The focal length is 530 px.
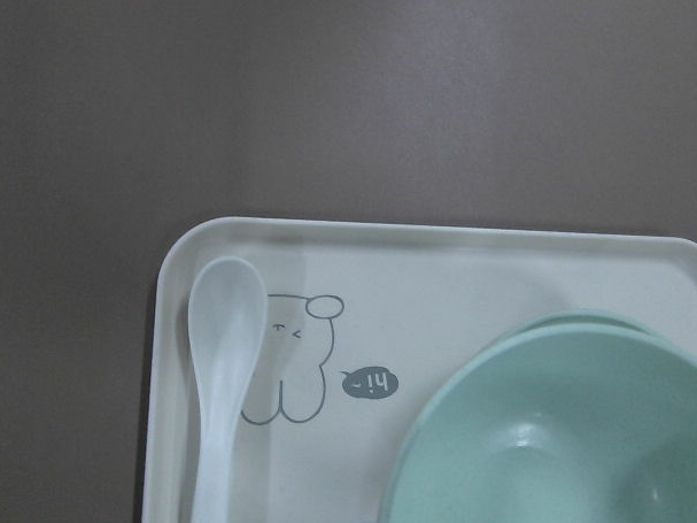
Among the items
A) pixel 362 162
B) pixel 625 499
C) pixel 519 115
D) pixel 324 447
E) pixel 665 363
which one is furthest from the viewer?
pixel 519 115

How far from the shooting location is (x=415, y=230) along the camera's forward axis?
0.275 metres

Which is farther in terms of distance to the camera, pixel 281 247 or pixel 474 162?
pixel 474 162

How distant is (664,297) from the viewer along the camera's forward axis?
0.303 m

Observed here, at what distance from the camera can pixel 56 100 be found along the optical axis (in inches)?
10.32

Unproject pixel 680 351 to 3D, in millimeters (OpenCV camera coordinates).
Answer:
(152, 41, 246)

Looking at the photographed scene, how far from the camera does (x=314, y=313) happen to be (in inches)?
10.48

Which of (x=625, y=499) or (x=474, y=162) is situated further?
(x=474, y=162)

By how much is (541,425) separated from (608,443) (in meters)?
0.028

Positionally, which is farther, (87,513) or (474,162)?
(474,162)

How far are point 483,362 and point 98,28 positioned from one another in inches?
9.75

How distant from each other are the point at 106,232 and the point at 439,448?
0.597ft

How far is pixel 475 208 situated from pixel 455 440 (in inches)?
5.17

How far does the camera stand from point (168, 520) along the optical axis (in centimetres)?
23.7

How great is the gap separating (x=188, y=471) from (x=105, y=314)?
0.273 ft

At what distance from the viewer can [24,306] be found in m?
0.245

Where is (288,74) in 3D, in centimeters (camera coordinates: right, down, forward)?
(-3.2, -10.0, 28.6)

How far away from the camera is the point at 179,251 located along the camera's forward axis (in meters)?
0.251

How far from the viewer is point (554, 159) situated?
30.6 cm

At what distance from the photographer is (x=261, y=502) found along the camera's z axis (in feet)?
0.814

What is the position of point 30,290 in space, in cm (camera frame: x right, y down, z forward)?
(-14.8, 1.3, 24.7)

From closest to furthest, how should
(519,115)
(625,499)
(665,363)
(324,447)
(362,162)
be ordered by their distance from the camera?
(665,363), (625,499), (324,447), (362,162), (519,115)

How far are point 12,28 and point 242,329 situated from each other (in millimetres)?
190
